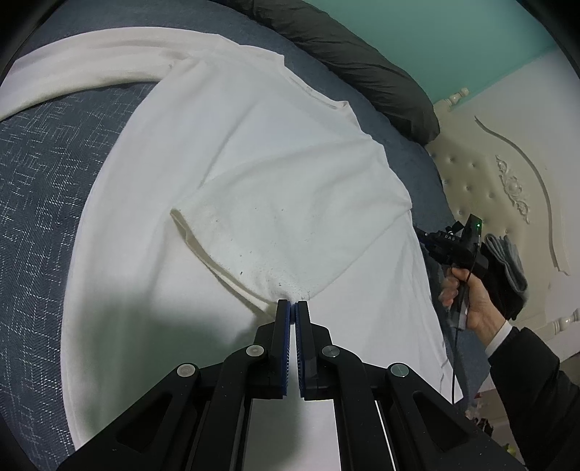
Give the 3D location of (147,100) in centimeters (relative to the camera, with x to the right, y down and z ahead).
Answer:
(-11.6, -11.2, 12.1)

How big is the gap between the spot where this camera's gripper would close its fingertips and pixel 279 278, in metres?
0.020

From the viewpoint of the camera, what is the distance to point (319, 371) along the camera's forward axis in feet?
0.225

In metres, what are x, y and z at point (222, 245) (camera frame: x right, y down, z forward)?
(-0.044, 0.003, 0.132)

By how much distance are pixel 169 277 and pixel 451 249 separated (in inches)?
16.42

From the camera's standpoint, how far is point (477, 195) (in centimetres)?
78.3

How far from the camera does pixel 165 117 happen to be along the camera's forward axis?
132 millimetres

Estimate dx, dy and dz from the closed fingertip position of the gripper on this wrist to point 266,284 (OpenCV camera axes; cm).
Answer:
(-1.7, -0.7, 0.8)

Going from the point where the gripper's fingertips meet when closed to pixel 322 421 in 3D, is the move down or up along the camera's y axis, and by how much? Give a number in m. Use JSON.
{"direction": "down", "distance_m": 0.098}

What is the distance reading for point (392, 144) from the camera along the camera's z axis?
0.664 metres

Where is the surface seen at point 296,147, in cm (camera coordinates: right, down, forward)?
(0.4, -10.3, 22.8)

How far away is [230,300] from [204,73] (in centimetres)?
23.1

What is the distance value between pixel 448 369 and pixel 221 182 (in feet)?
1.557

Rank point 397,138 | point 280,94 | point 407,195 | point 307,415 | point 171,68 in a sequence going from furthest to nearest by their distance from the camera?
1. point 397,138
2. point 407,195
3. point 280,94
4. point 171,68
5. point 307,415

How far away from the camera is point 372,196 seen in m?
0.304

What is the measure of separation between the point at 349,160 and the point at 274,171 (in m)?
0.165

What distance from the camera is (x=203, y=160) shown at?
0.489 feet

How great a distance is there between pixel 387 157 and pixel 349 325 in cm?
51.3

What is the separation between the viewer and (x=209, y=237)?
0.127m

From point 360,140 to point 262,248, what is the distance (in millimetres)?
349

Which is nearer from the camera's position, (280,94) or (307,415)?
(307,415)

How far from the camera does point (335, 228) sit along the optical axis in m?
0.214

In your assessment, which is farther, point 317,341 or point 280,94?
point 280,94

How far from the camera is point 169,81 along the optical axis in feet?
0.456

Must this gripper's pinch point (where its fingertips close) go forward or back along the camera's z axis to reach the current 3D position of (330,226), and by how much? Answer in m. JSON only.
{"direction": "forward", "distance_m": 0.080}

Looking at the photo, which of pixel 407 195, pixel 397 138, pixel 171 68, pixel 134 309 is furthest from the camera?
pixel 397 138

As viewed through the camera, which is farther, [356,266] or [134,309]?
[356,266]
